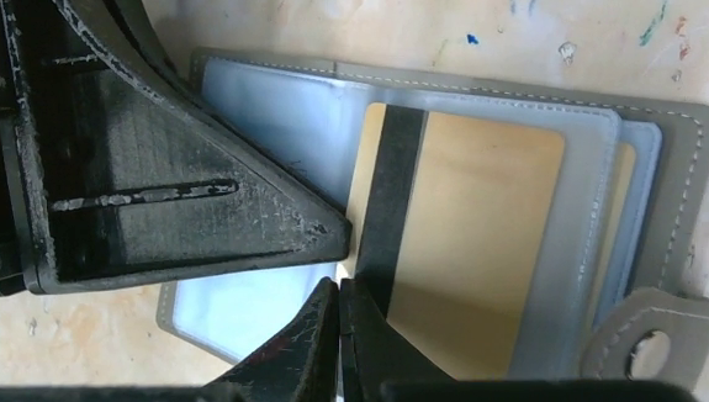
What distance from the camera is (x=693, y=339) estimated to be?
0.382 ft

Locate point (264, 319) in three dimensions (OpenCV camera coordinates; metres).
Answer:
(-0.030, 0.039, 0.176)

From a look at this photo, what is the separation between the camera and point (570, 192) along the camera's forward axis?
0.127 meters

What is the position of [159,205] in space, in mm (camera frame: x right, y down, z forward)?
(-55, 1, 150)

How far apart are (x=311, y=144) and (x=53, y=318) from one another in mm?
160

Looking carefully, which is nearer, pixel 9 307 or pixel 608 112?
pixel 608 112

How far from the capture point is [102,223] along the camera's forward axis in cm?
15.1

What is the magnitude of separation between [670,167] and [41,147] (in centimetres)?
15.6

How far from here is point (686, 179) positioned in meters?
0.121

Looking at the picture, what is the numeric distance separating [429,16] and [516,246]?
0.233ft

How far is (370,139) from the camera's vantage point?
15.5cm

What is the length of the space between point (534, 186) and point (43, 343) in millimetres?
231

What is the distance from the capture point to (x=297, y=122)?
171 millimetres

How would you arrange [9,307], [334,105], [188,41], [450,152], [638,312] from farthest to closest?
[9,307] → [188,41] → [334,105] → [450,152] → [638,312]

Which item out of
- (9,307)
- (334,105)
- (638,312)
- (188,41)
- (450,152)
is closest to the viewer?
(638,312)

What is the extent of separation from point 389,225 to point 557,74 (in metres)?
0.059

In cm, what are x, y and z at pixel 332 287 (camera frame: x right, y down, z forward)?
(-0.6, 2.2, 13.5)

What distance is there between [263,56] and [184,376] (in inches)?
4.76

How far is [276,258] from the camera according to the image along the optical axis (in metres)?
0.147

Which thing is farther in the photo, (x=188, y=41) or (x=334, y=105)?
(x=188, y=41)

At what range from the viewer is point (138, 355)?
0.211 meters

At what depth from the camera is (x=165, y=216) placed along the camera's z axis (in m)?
0.150

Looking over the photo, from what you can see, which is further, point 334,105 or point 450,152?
point 334,105
